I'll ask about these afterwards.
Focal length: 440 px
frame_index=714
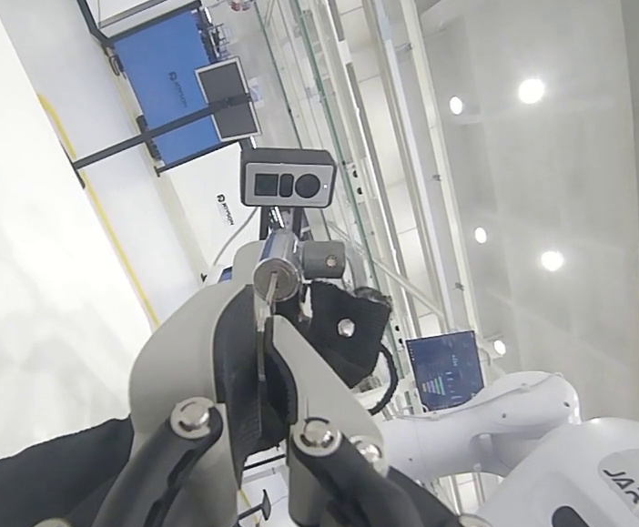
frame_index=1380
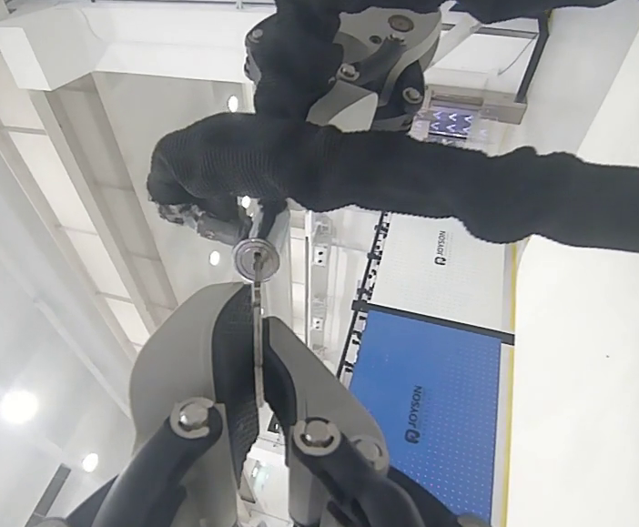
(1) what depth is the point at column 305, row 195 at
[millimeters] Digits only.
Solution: 120
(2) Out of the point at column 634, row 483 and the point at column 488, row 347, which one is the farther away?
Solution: point at column 488, row 347
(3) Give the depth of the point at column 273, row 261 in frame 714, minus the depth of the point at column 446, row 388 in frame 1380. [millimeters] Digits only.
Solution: -2673
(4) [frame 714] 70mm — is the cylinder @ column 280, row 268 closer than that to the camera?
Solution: Nope
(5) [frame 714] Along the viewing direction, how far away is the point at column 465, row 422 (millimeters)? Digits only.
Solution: 565
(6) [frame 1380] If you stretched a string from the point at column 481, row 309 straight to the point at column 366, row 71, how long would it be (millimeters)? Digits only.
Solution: 3267
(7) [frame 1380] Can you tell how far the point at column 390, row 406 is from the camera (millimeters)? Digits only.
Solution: 2723
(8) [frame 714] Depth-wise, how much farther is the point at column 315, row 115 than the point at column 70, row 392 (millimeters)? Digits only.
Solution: 5793
